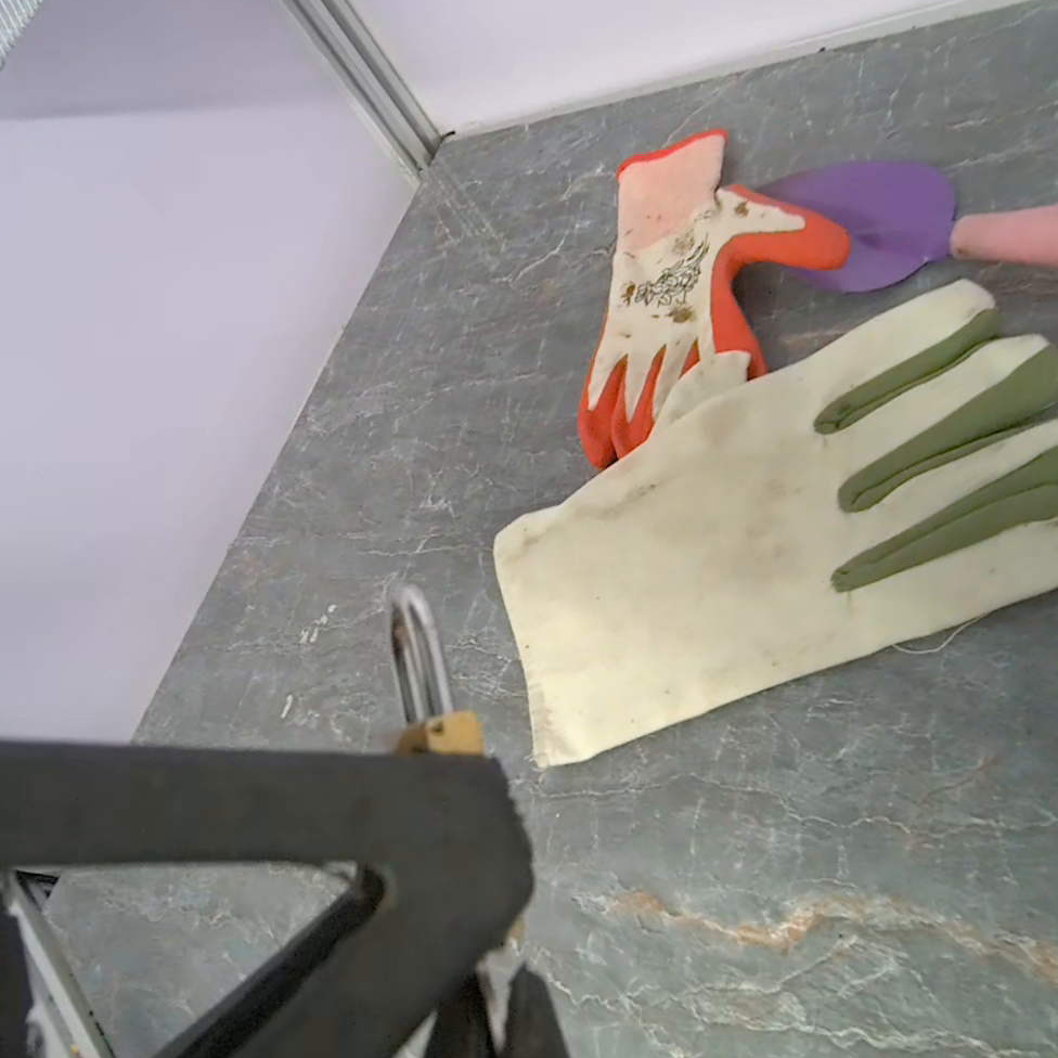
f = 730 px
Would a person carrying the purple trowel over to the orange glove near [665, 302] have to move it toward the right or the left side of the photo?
left

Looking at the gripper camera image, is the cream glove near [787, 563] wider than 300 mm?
No.

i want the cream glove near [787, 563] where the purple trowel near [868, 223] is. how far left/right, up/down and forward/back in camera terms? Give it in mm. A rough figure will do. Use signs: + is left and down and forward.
[-57, -160, 41]

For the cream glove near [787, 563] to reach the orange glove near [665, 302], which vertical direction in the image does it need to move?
up

